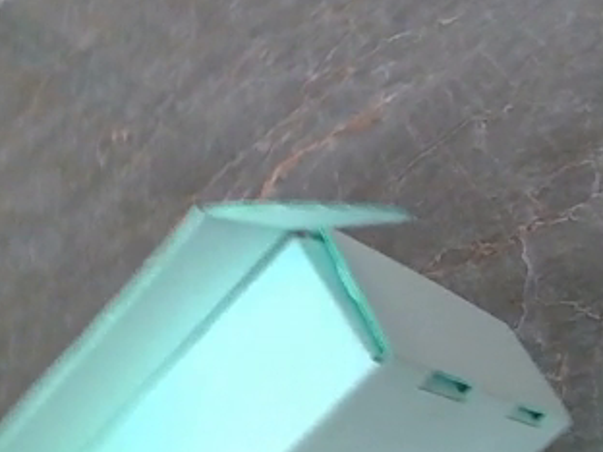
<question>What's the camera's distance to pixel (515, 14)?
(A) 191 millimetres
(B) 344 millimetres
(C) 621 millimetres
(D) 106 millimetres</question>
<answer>B</answer>
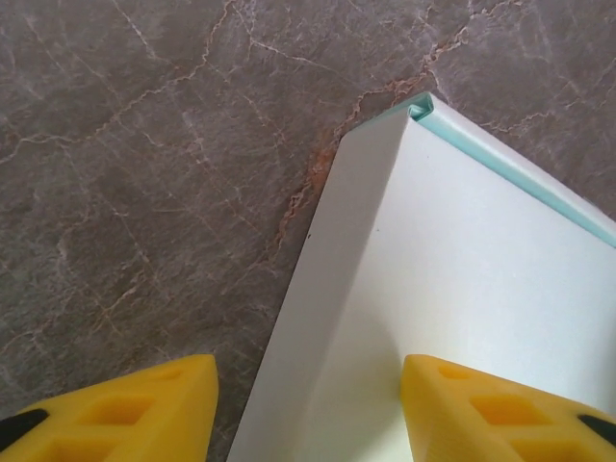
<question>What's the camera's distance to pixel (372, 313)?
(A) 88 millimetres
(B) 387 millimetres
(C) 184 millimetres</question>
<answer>A</answer>
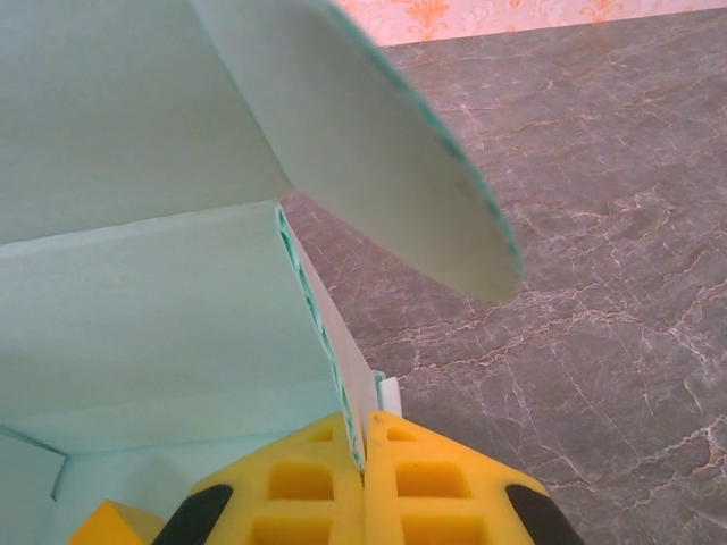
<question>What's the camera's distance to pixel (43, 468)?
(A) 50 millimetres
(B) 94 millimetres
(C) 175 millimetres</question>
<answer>C</answer>
